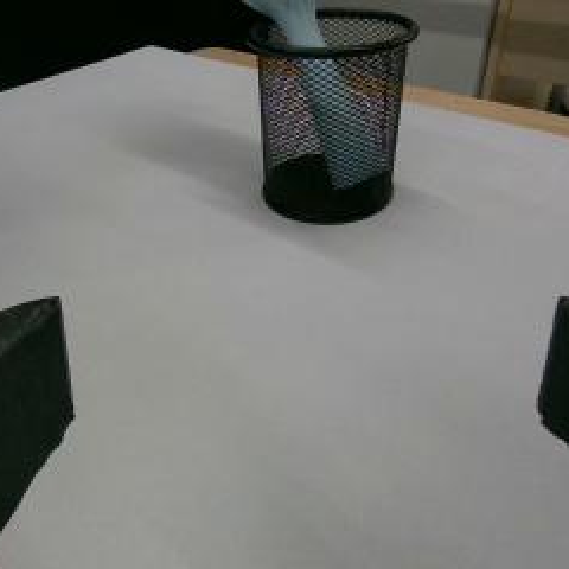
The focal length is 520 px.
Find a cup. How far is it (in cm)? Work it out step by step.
Location: (333, 117)
Edge pixels: (262, 111), (399, 120)
Apparent size = √((399 - 262)² + (120 - 111)²) = 137 px
Real size ≈ 7.6 cm
Distance = focal length × real size / apparent size = 520 × 7.6 / 137 = 28.8 cm
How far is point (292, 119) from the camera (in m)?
0.272
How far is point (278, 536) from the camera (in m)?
0.162
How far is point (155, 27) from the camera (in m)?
0.987
